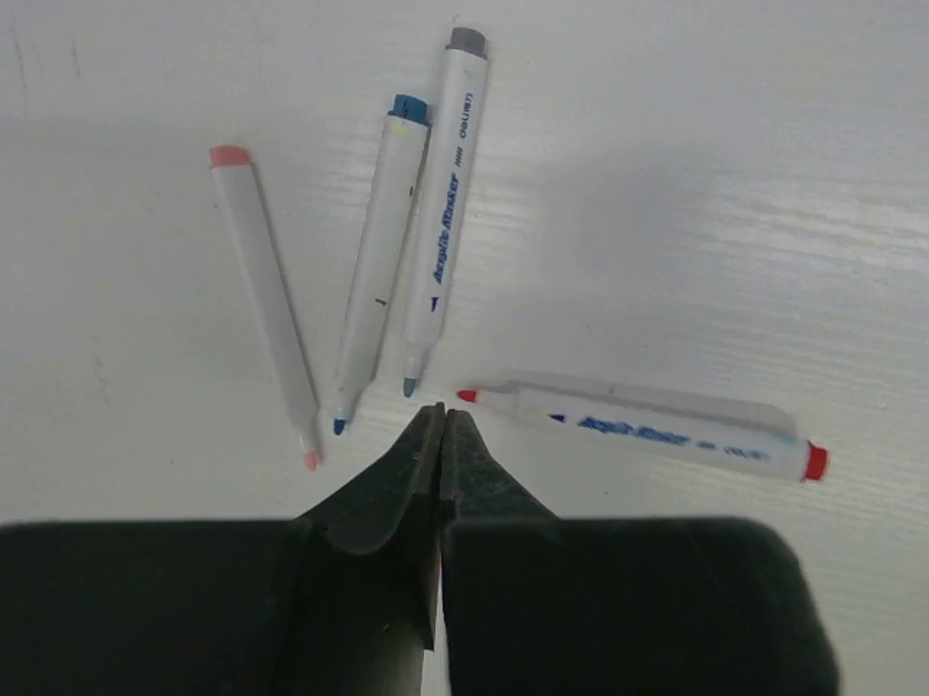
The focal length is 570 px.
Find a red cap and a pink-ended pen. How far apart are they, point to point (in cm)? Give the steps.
Red cap: at (817, 463), depth ~ 17.3 cm
Pink-ended pen: at (230, 163), depth ~ 17.9 cm
Gap across the image ~ 20.6 cm
Depth gap = 17.9 - 17.3 = 0.6 cm
Distance = sqrt(gap across the image**2 + depth gap**2) = sqrt(20.6**2 + 0.6**2) = 20.6 cm
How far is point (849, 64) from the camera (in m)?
0.151
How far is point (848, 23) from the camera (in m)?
0.149
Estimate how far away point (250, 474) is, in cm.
21.2
